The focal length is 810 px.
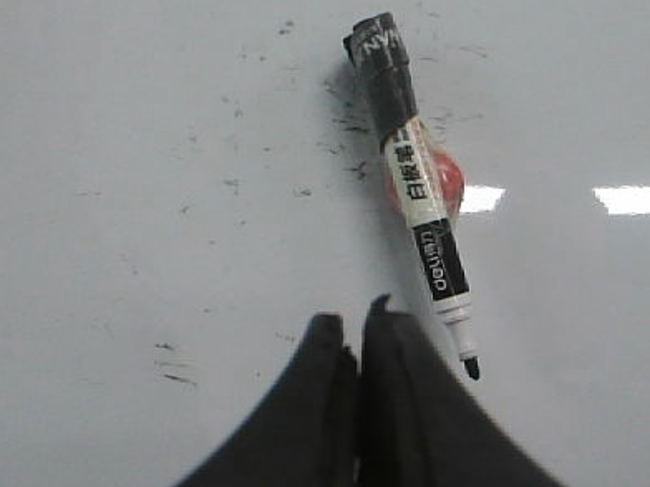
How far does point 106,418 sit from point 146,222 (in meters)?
0.08

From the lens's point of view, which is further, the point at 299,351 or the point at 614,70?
the point at 614,70

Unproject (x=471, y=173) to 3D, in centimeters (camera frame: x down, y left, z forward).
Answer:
(-2.8, -5.8, 31.8)

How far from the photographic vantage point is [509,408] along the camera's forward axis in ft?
1.04

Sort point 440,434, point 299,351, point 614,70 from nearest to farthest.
1. point 440,434
2. point 299,351
3. point 614,70

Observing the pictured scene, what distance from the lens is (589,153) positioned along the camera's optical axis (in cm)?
31.4

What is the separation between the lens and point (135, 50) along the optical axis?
1.080ft

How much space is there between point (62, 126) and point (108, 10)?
5.1cm

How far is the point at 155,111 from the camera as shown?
328 mm

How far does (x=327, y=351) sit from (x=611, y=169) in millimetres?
235

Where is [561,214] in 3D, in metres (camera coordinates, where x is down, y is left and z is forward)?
(-0.011, -0.093, 0.315)

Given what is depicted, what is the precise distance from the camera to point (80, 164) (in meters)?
0.33

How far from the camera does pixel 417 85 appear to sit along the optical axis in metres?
0.32

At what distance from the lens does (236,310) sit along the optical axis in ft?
1.06

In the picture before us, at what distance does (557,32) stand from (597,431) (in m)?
0.16

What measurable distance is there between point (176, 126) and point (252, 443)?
0.26 meters

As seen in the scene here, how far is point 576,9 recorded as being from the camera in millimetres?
315

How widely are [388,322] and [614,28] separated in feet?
0.80

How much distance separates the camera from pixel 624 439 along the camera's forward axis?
313 millimetres

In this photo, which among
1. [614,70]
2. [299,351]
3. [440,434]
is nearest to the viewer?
[440,434]

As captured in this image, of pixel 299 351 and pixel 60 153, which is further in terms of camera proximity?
pixel 60 153

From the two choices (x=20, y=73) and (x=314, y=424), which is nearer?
(x=314, y=424)

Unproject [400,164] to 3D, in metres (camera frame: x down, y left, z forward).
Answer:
(-0.029, -0.028, 0.295)
